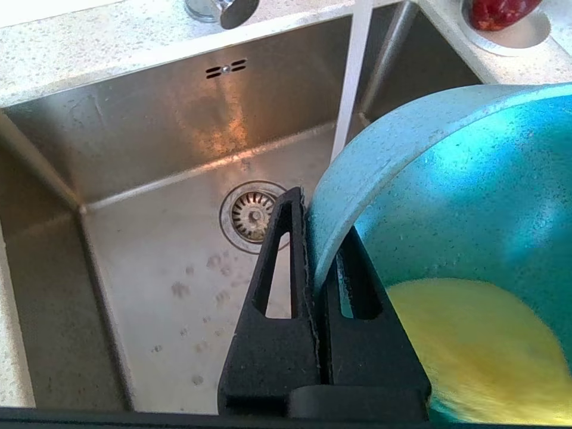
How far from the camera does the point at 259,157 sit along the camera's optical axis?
61.8 centimetres

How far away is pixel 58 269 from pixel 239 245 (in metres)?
0.23

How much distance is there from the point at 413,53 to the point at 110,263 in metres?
0.49

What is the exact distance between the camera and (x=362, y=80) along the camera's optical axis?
1.923 feet

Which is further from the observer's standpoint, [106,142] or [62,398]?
[106,142]

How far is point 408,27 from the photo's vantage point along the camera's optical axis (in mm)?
504

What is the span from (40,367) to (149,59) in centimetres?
31.0

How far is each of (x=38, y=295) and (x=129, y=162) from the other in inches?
9.14

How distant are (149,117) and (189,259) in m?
0.20

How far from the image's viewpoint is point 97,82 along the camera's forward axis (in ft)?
1.31

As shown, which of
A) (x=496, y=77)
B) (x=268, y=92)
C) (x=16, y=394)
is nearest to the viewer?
(x=16, y=394)

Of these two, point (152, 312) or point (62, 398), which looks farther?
point (152, 312)

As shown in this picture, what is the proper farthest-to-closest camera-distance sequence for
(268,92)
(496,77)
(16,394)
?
(268,92) > (496,77) > (16,394)

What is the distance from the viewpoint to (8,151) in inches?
15.46

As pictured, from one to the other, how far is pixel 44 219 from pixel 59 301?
0.10m

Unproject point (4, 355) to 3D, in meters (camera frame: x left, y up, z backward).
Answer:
(0.201, -0.101, -0.266)

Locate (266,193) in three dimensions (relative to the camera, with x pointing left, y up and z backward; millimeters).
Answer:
(31, 31, -592)

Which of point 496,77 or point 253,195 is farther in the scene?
point 253,195

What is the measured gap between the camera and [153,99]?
45.1cm

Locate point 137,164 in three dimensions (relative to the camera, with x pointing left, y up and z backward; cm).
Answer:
(20.7, 6.9, -53.1)

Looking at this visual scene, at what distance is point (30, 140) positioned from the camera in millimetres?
419

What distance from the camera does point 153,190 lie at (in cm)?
57.7

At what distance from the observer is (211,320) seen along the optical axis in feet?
1.65
